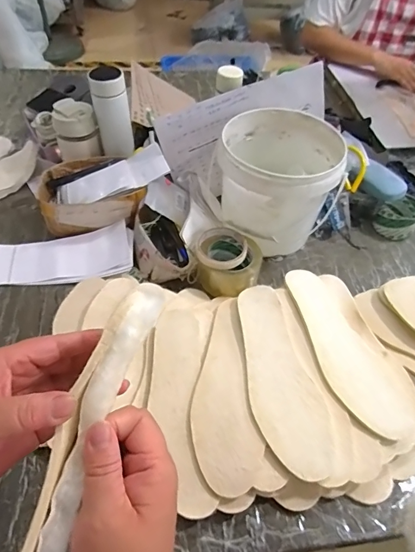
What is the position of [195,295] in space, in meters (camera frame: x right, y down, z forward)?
(-0.020, 0.034, 0.696)

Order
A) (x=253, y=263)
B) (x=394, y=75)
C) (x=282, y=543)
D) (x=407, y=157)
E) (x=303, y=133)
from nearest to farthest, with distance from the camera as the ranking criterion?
(x=282, y=543), (x=253, y=263), (x=303, y=133), (x=407, y=157), (x=394, y=75)

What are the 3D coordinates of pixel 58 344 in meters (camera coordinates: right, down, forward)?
(-0.109, 0.050, 0.293)

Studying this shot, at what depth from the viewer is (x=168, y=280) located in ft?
2.31

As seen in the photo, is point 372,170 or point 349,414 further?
point 372,170

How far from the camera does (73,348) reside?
297 millimetres

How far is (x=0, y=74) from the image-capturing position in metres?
1.14

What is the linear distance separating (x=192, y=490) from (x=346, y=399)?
0.750 ft

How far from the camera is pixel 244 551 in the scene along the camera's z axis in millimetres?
464

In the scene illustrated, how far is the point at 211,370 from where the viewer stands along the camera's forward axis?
55.3 cm

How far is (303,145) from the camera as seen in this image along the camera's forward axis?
0.77 m

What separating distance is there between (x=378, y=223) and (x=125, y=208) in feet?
1.63

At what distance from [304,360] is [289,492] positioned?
165mm

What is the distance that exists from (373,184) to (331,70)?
61.7 centimetres

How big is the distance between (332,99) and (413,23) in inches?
11.95

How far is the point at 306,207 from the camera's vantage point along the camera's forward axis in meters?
0.67

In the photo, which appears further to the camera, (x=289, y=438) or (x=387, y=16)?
(x=387, y=16)

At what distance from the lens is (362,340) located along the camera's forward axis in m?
0.60

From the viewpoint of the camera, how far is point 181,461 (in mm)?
488

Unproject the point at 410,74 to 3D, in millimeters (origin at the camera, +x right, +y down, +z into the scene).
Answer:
(554, -552, 1095)

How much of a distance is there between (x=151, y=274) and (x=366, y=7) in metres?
1.02

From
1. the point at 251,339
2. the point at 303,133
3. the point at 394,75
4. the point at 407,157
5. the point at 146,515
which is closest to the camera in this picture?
the point at 146,515
